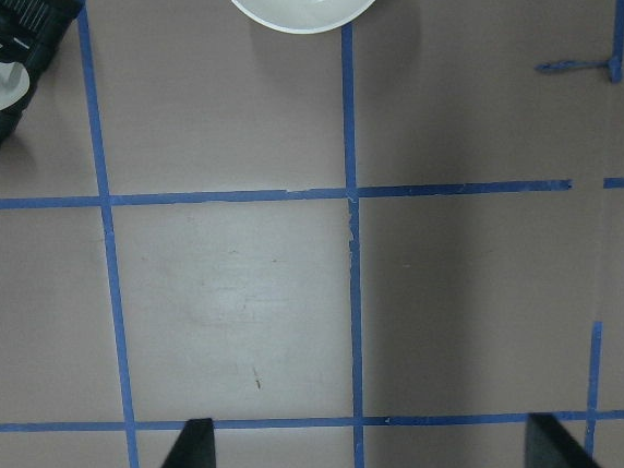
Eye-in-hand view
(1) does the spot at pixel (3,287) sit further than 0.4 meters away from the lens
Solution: Yes.
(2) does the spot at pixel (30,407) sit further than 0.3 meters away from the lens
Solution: Yes.
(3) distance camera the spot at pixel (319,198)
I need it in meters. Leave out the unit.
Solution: 0.486
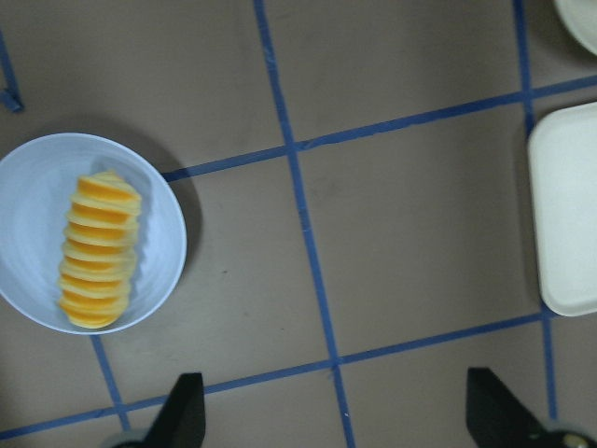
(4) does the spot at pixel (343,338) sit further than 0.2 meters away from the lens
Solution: Yes.
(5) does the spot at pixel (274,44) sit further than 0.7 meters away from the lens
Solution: No.
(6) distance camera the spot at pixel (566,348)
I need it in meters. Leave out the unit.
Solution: 0.489
